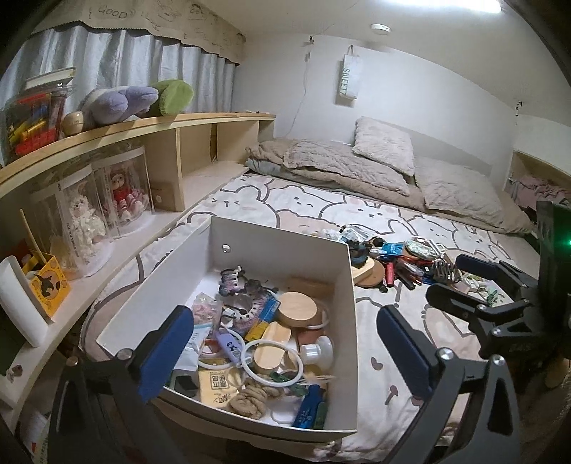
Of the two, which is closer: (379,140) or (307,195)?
(307,195)

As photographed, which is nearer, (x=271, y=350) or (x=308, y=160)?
(x=271, y=350)

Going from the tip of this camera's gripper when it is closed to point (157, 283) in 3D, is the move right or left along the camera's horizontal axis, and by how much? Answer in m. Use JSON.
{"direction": "left", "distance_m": 0.170}

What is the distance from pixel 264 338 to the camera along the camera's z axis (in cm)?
29.6

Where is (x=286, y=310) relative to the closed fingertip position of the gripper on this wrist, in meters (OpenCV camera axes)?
(0.005, 0.067, 0.198)

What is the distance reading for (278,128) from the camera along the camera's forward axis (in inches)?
52.80

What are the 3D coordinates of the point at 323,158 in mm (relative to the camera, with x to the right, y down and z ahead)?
(198, -420, 999)

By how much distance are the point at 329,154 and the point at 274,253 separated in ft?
2.643

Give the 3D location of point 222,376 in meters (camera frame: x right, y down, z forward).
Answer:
(-0.077, 0.165, 0.233)

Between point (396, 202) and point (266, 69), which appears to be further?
point (266, 69)

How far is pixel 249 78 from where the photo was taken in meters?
1.171

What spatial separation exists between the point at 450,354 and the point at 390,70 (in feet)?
5.200

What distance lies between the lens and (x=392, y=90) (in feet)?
3.349

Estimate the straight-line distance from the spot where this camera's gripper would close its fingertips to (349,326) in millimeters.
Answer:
157

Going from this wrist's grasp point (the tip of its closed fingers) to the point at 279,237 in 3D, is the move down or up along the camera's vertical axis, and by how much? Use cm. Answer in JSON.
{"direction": "up", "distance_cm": 4.7}

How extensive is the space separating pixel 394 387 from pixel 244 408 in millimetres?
239

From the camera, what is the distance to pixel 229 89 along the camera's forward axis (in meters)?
1.154

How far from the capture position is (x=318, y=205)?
83.7cm

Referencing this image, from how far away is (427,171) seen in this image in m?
1.044

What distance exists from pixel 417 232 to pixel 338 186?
44.9 centimetres

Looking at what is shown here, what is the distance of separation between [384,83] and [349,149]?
1.858ft

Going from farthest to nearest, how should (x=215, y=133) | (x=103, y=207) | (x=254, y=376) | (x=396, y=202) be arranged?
(x=215, y=133) → (x=396, y=202) → (x=103, y=207) → (x=254, y=376)

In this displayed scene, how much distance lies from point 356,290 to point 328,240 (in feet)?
0.543

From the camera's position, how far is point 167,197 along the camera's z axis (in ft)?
1.860

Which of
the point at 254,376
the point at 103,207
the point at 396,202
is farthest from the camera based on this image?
the point at 396,202

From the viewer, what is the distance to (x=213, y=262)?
44.4 cm

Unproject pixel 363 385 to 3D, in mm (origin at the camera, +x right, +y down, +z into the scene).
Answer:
(120, 212, 265)
